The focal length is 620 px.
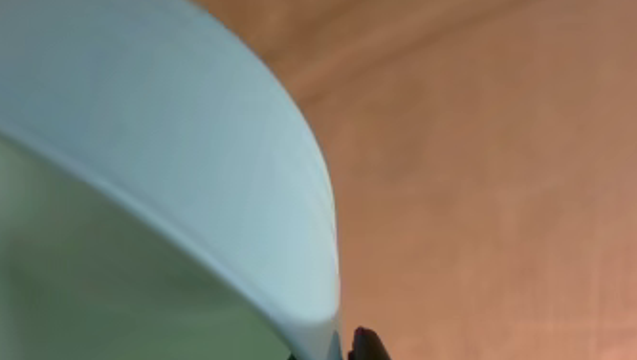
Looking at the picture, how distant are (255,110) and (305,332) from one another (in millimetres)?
32

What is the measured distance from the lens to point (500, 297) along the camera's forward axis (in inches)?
15.32

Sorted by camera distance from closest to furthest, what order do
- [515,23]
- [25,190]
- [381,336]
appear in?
1. [25,190]
2. [515,23]
3. [381,336]

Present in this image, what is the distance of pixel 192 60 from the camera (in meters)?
0.085

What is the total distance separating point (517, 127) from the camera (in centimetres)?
31.0

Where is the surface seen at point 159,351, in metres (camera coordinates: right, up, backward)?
(-0.038, -0.040, -0.149)

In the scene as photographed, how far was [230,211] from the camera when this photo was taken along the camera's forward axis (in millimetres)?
75

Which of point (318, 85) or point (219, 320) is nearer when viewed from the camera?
point (219, 320)

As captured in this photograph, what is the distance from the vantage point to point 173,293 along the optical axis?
14.6 cm

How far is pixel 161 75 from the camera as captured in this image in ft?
0.259

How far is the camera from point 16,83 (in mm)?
65

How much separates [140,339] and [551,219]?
0.845ft

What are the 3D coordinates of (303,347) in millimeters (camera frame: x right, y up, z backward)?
(-2, -19, -73)

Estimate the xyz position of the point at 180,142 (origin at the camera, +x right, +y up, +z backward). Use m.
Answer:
(-0.017, 0.005, -0.075)

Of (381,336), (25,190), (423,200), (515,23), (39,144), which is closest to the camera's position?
(39,144)

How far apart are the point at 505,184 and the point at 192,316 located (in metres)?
0.231

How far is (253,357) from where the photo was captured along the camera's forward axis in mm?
135

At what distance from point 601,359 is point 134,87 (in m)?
0.411

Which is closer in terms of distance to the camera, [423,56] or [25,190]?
[25,190]

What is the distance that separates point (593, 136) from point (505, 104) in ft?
0.154

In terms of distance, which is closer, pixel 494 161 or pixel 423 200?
pixel 494 161

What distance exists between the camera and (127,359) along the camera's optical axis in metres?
0.150

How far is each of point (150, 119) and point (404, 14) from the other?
230 millimetres
